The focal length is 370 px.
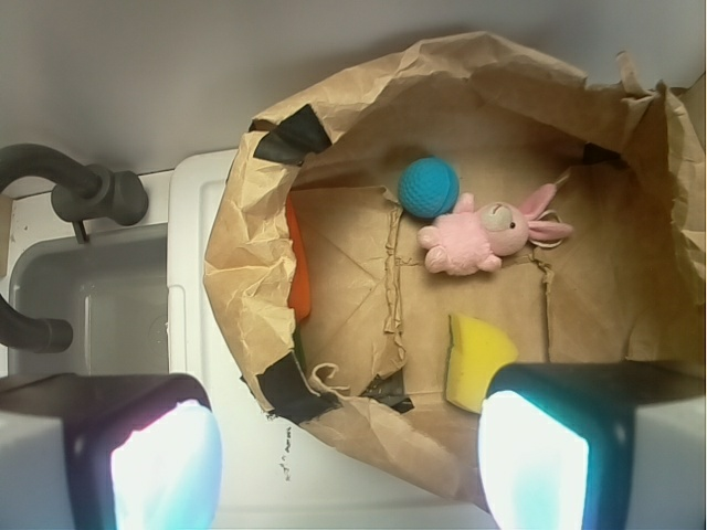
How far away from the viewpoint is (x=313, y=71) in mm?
218

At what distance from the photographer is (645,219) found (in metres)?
0.228

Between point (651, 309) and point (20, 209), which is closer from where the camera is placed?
point (651, 309)

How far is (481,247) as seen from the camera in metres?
0.233

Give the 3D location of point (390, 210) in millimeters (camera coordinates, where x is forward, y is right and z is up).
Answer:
(263, 39, 43)

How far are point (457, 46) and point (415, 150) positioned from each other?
0.285ft

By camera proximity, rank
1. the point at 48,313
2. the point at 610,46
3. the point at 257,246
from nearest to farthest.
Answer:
1. the point at 257,246
2. the point at 610,46
3. the point at 48,313

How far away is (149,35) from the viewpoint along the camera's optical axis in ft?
0.612

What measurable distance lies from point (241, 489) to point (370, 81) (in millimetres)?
272

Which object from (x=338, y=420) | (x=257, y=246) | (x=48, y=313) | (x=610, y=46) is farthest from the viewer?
(x=48, y=313)

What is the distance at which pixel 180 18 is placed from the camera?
179mm

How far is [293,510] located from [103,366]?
8.81 inches

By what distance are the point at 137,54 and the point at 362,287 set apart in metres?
0.200

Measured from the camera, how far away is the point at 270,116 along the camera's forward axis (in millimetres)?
175

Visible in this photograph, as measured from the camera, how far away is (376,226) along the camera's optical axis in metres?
0.265

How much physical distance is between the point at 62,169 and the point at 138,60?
0.099 m

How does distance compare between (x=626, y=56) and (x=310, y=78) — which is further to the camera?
(x=310, y=78)

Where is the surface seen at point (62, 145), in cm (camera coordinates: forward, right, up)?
(26.5, -21.1, 9.7)

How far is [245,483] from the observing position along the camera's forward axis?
24.9 cm

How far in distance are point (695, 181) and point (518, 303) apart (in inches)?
4.97

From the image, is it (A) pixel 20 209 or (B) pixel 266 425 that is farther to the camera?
(A) pixel 20 209

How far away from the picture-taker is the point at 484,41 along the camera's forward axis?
17.9 cm

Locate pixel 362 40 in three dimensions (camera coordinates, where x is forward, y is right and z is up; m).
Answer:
(0.198, 0.015, 0.129)
